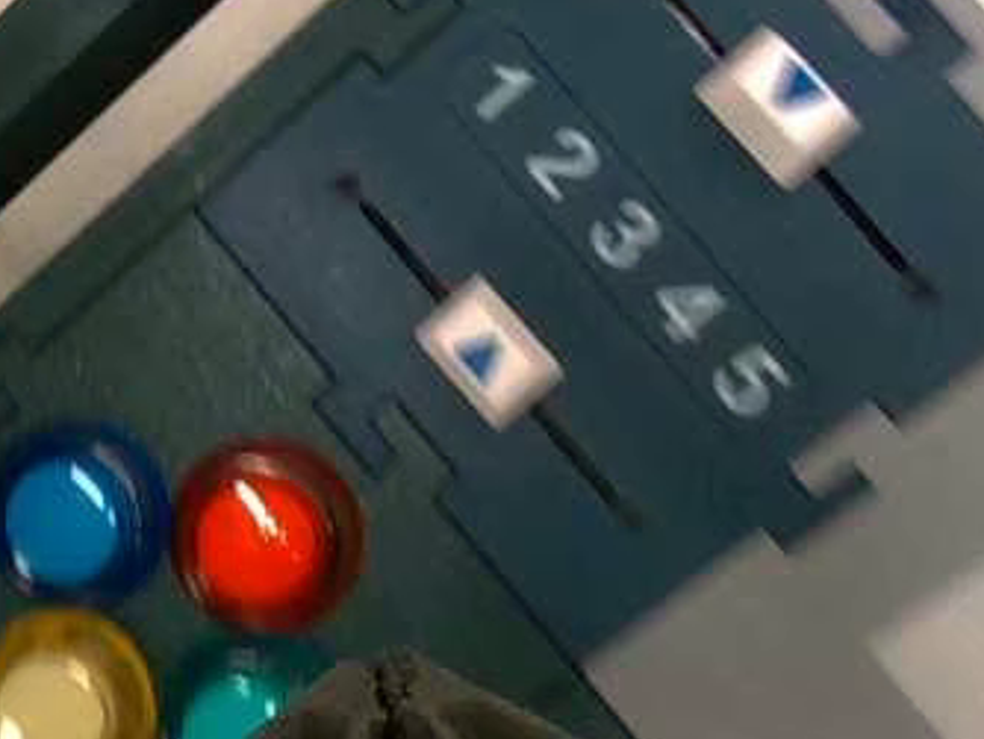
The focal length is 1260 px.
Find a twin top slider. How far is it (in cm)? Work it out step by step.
Position in the image: (782, 104)
Edge pixels: (730, 56), (829, 161)
Size in the image = sqrt((829 - 730)^2 + (161 - 56)^2) = 144 px
Physical size: about 2.1 cm
Distance = focal length * physical size / size in the image = 1260 * 2.1 / 144 = 18.4 cm
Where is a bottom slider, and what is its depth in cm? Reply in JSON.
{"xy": [493, 351], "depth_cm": 19.7}
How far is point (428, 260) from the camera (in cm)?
20.4
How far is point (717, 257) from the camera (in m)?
0.196
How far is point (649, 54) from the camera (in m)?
0.195
